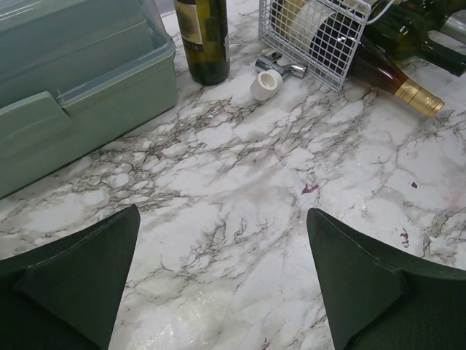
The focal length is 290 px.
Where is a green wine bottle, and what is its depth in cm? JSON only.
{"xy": [201, 17], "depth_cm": 39.3}
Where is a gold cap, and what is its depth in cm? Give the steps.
Pixel: (416, 96)
Edges: (401, 86), (438, 111)
Span in the image = sqrt((438 - 401)^2 + (111 - 86)^2) = 45 px
Physical span: about 6.2 cm
Depth = focal length * physical span / span in the image = 290 * 6.2 / 45 = 40.0 cm
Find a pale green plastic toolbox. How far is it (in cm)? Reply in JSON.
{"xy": [88, 71], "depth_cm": 34.7}
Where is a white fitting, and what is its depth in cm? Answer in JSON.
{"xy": [267, 83], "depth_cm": 45.2}
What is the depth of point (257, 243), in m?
0.366
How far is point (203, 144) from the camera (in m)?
0.444
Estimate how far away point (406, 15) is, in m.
0.465
